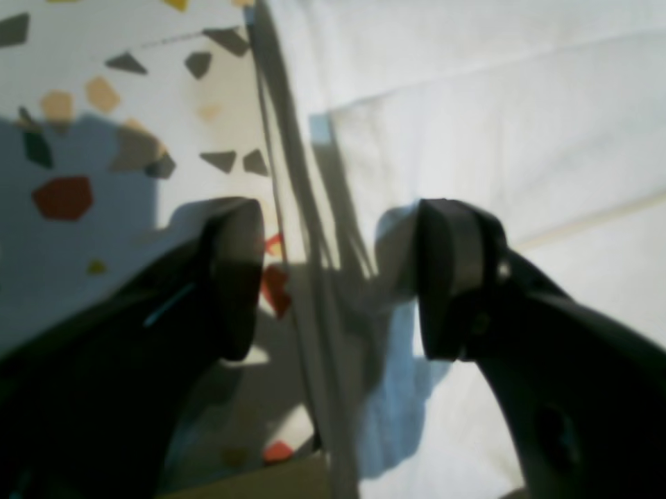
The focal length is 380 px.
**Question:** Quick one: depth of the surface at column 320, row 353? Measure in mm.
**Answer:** 112 mm

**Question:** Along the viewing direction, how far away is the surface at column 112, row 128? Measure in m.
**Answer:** 0.102 m

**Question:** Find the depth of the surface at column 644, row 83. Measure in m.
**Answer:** 0.134 m

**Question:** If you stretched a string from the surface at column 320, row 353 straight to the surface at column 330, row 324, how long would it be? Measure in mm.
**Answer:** 10 mm

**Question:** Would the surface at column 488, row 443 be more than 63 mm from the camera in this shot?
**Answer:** Yes

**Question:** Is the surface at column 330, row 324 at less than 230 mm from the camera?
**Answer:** Yes

